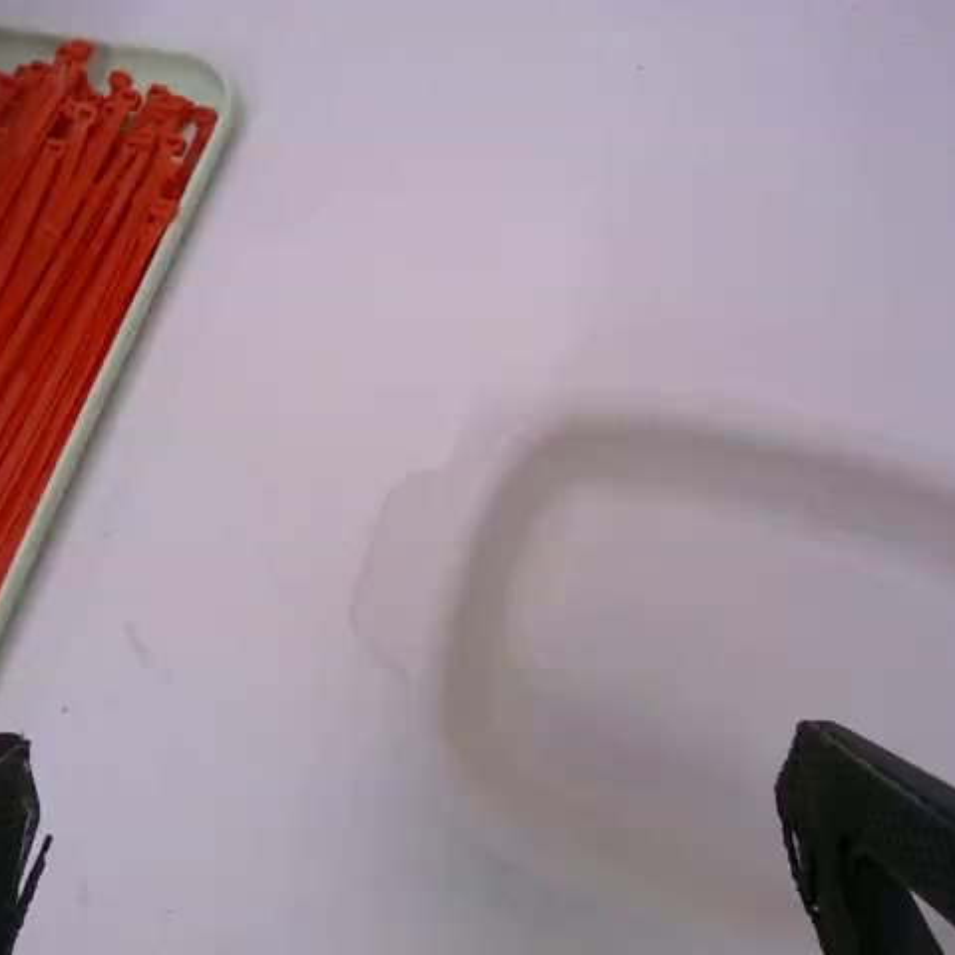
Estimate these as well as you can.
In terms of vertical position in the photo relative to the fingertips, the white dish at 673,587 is further up.
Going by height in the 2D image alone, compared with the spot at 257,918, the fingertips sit higher.
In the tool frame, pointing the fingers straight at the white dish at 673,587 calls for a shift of 8.7 cm right and 7.2 cm down.
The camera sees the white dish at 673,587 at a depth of 26.1 cm.
